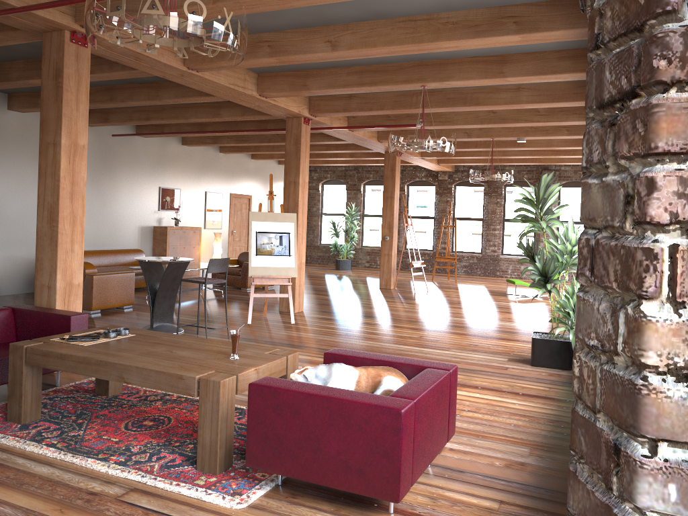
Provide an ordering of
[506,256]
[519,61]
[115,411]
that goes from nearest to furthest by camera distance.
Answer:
[115,411] < [519,61] < [506,256]

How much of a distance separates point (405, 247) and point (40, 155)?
45.6 feet

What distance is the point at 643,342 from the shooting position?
2.16 ft

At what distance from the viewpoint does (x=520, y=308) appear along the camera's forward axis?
431 inches

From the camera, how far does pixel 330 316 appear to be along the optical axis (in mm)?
9160

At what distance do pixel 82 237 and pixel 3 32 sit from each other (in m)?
2.10

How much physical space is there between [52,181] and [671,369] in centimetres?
562

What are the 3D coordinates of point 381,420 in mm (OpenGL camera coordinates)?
(180, -899, -2820)

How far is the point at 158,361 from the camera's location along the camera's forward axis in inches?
146

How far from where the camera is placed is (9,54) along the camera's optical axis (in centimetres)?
744

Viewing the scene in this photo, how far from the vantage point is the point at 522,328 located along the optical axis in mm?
8744

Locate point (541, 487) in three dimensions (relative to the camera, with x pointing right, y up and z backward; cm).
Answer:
(112, -146, -338)

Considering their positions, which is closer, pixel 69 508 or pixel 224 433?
pixel 69 508

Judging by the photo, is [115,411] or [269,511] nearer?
[269,511]

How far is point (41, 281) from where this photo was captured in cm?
541

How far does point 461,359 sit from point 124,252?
26.3ft

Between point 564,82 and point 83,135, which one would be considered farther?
point 564,82

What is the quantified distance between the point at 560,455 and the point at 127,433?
9.29 feet

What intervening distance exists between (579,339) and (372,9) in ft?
16.5

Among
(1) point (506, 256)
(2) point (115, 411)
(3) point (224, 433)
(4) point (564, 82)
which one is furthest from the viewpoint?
(1) point (506, 256)

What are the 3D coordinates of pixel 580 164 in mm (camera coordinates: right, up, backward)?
(6427, 1784, -16197)

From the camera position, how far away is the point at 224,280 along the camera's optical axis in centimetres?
715

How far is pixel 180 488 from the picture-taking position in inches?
124
